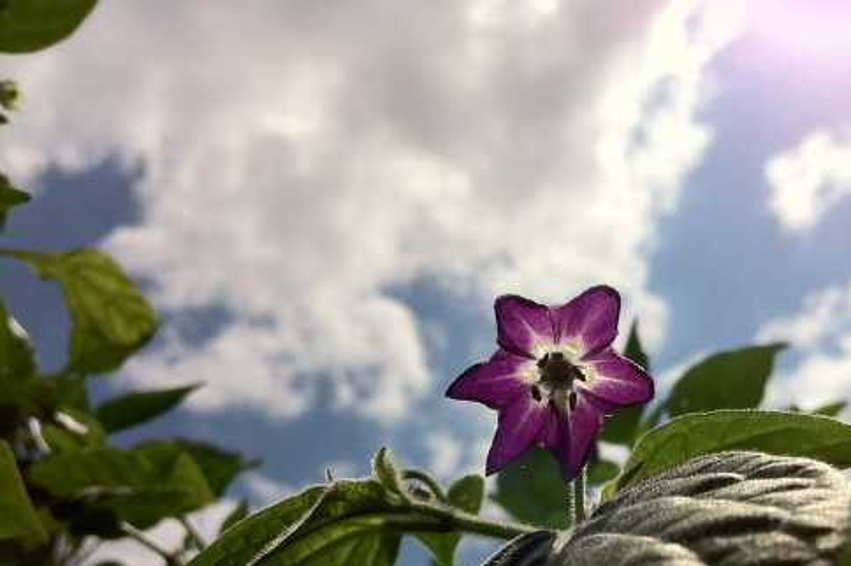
31 centimetres — is the purple petal located at (x=493, y=380) closer than that to the camera? Return a boolean. Answer: true
40 centimetres — is the purple flower closer than that to the camera? Return a boolean. Answer: true
23 centimetres — is the surface at (x=760, y=433) closer than that to the camera? Return a boolean. Answer: true
